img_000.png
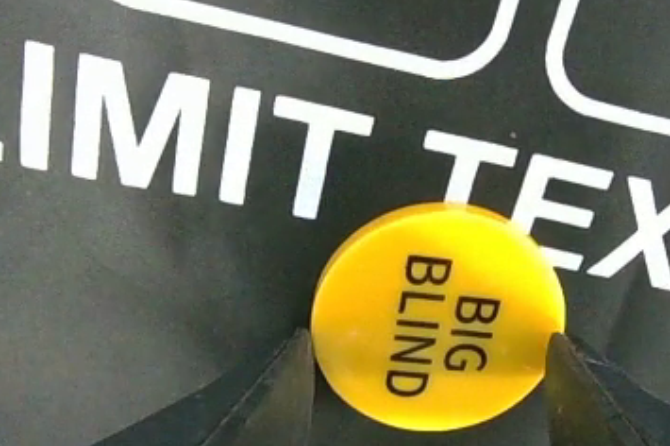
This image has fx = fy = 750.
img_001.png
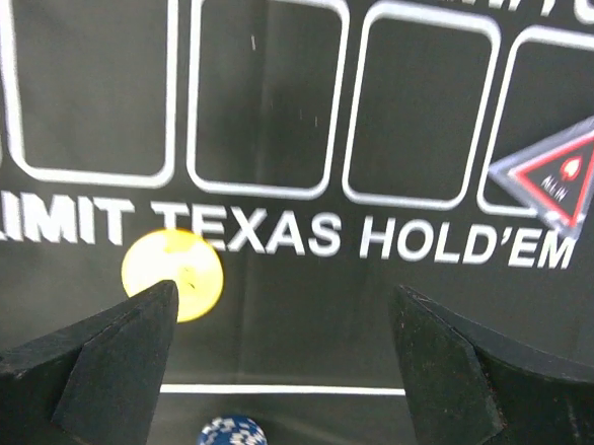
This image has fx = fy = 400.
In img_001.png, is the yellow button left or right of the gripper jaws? left
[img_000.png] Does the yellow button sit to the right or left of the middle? right
